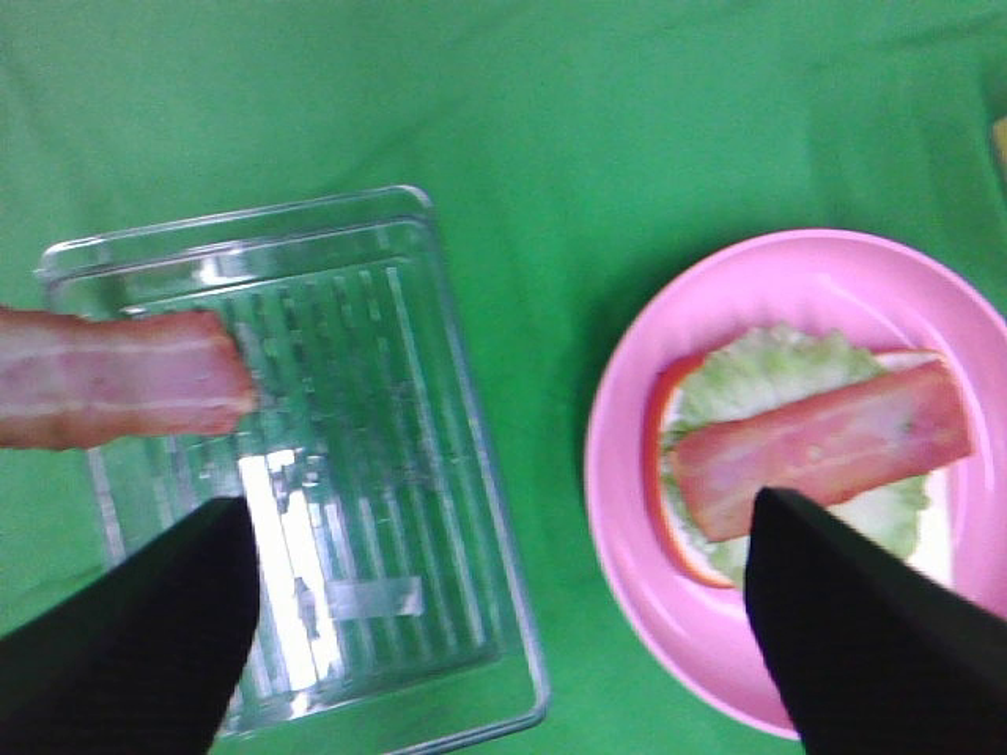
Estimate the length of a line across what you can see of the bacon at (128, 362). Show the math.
True size: about 4.3 cm
Edges: (128, 321), (128, 434)
Apparent size = 434 - 321 = 113 px
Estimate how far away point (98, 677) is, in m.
0.07
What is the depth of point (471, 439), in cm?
32.4
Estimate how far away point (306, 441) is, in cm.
31.5
